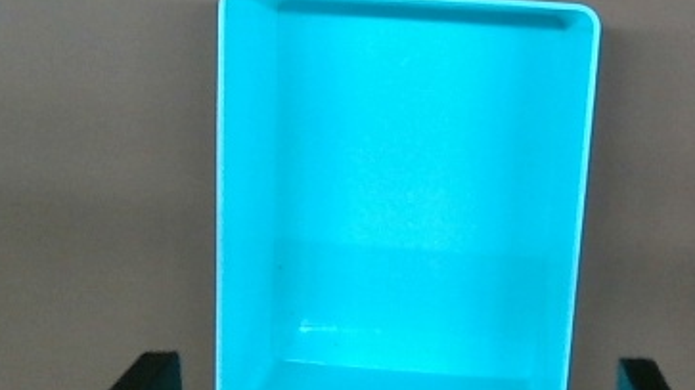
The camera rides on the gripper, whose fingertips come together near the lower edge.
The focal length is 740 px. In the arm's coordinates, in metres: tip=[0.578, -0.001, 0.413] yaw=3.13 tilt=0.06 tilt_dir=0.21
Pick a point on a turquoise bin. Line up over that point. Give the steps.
Turquoise bin: at (404, 130)
Where the gripper would land: (464, 114)
Gap right in the image ~ -0.045 m
Gap up in the image ~ -0.013 m
Image right, in the arm's axes = (cos(yaw), sin(yaw)) = (cos(3.13), sin(3.13)) = (-1.000, 0.012)
Image up, in the arm's axes = (-sin(yaw), cos(yaw)) = (-0.012, -1.000)
Move = gap right * image right + gap up * image up = -0.045 * (-1.000, 0.012) + (-0.013) * (-0.012, -1.000) = (0.045, 0.012) m
Target = tip + move = (0.578, -0.001) + (0.045, 0.012) = (0.623, 0.011) m
Distance to move = sqrt(0.045**2 + 0.012**2) = 0.047 m
Lined up before the move (within 0.02 m)? 0.047 >= 0.02, so no
